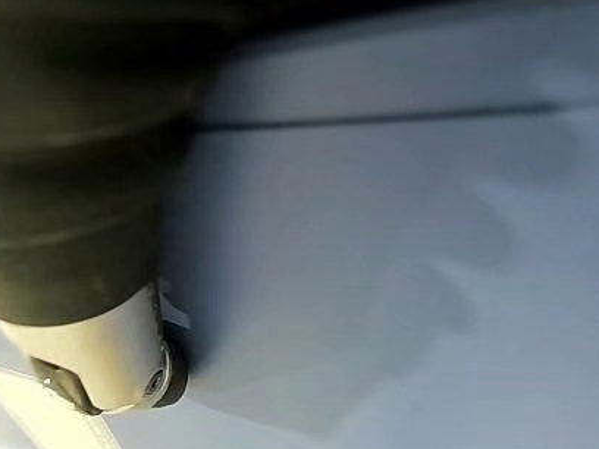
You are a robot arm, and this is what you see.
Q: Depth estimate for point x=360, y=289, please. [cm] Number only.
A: 7.2
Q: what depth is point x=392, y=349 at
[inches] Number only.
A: 3.0
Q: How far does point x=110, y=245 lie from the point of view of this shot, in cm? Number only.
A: 7.1
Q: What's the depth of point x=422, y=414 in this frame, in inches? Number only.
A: 3.2
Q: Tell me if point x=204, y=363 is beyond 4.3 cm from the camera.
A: yes
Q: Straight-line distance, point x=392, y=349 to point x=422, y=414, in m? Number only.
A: 0.016
